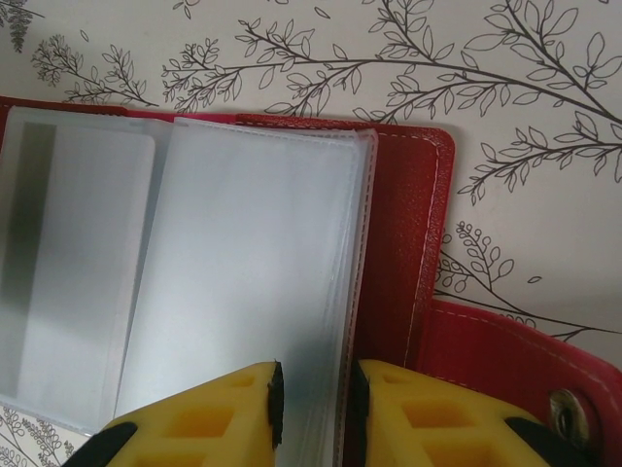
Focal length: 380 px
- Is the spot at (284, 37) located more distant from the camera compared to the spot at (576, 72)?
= yes
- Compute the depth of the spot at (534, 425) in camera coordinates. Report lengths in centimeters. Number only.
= 6.0
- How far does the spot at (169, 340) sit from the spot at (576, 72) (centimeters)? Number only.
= 12.3
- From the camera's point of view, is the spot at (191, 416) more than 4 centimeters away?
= yes
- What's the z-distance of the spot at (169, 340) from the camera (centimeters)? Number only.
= 10.3
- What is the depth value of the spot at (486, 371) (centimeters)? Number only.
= 8.8
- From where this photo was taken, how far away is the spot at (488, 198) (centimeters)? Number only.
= 9.3
